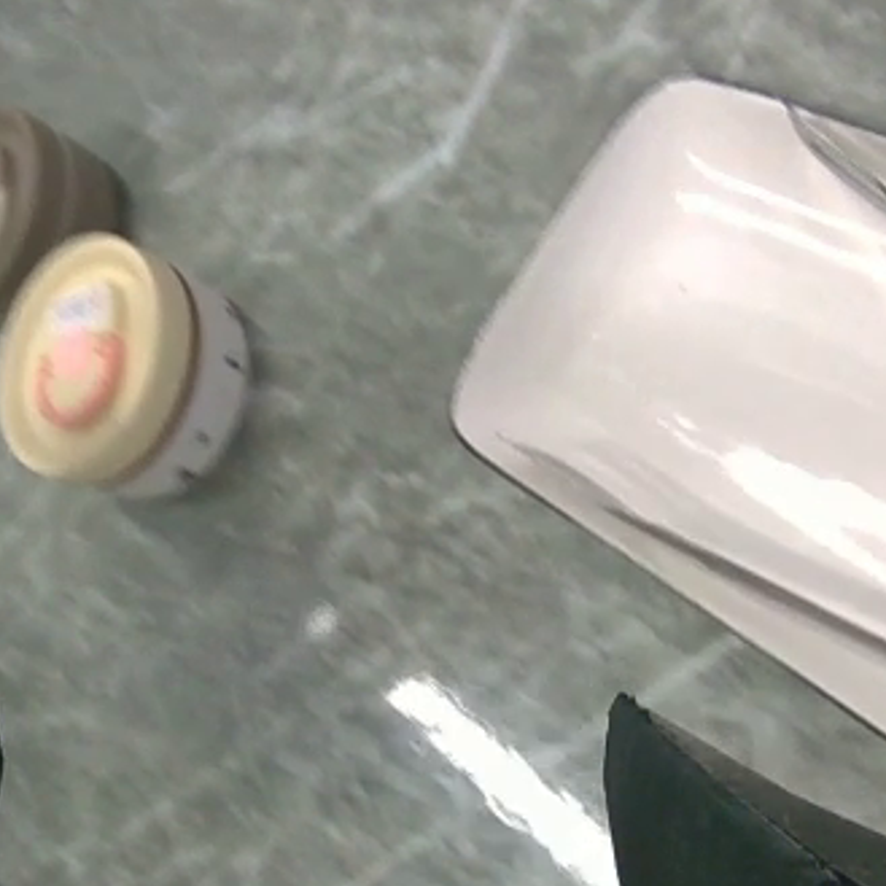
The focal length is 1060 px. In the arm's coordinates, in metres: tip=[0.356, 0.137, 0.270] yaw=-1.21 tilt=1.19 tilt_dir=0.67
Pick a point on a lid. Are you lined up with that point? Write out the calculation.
Lid: pixel (92, 356)
Spot straight below the gripper: (789, 779)
Error right in the picture ~ -0.268 m
Error up in the picture ~ 0.193 m
Picture right, in the arm's axes = (cos(yaw), sin(yaw)) = (cos(-1.21), sin(-1.21)) = (0.353, -0.936)
Picture up, in the arm's axes = (-sin(yaw), cos(yaw)) = (0.936, 0.353)
Move = error right * picture right + error up * picture up = -0.268 * (0.353, -0.936) + 0.193 * (0.936, 0.353) = (0.086, 0.319) m
Target = tip + move = (0.356, 0.137) + (0.086, 0.319) = (0.442, 0.456) m
Length of the move = sqrt(0.086**2 + 0.319**2) = 0.330 m
Lined up (within 0.02 m)? 0.330 >= 0.02, so no
